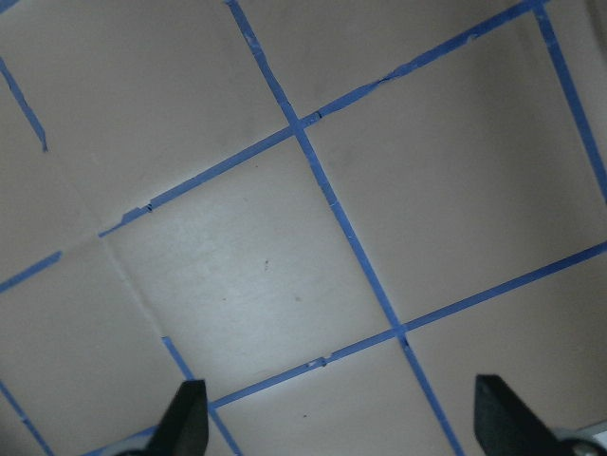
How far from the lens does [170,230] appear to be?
47.3 cm

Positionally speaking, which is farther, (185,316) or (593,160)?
(185,316)

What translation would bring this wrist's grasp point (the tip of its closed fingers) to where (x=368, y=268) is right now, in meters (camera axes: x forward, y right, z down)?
(0.300, 0.054, -0.016)

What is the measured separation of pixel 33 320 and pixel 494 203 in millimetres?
531

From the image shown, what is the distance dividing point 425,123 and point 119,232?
0.338 meters

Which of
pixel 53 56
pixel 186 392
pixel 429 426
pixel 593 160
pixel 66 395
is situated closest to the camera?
pixel 186 392

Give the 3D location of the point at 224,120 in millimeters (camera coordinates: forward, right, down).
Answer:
(436, -80, -106)

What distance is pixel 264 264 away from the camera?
0.472 metres

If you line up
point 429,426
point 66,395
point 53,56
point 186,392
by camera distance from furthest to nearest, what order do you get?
point 66,395
point 429,426
point 53,56
point 186,392

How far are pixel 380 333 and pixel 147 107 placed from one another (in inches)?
13.29

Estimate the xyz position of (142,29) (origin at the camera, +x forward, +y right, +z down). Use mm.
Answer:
(422, -156, -190)

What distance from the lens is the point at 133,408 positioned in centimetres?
53.9

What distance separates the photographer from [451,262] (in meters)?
0.449

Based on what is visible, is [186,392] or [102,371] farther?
[102,371]

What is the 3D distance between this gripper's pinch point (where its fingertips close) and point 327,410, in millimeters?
384

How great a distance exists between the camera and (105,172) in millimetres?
463

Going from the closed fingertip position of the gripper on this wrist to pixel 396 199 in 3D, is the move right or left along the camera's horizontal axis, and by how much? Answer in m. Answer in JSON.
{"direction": "right", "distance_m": 0.079}

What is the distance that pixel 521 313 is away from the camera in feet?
1.494

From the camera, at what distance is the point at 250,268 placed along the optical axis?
474mm

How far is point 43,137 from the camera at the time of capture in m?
0.460

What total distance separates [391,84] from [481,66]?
0.266ft

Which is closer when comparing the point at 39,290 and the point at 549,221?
the point at 549,221

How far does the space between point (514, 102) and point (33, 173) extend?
0.491 m

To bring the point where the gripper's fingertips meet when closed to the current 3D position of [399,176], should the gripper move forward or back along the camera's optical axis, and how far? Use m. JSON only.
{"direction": "forward", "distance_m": 0.272}

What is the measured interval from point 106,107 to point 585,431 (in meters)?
0.617

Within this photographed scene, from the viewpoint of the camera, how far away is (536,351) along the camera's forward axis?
46.4 centimetres

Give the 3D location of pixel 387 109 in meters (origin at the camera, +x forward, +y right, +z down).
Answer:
(0.417, 0.077, -0.112)
